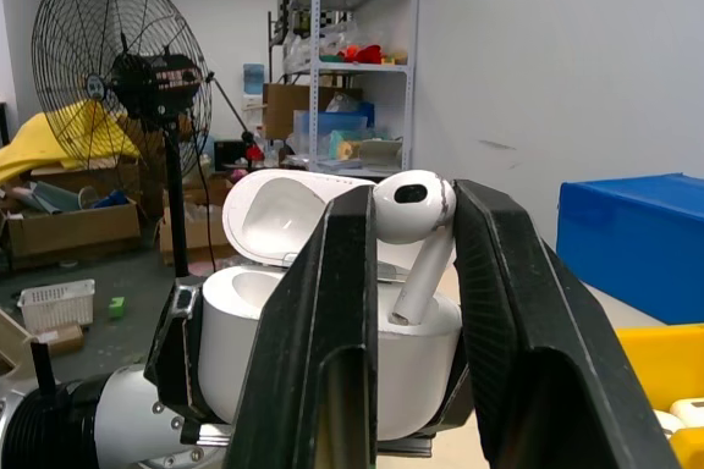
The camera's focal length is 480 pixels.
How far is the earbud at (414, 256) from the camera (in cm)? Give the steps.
Physical size ≈ 3.1 cm
Endpoints: (414, 171), (414, 324)
Size in the image = 324 − 171 = 153 px
Distance from the camera = focal length × physical size ÷ size in the image = 480 × 3.1 ÷ 153 = 9.7 cm
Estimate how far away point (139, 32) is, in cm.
100.4
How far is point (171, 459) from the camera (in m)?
0.239
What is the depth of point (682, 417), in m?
0.357
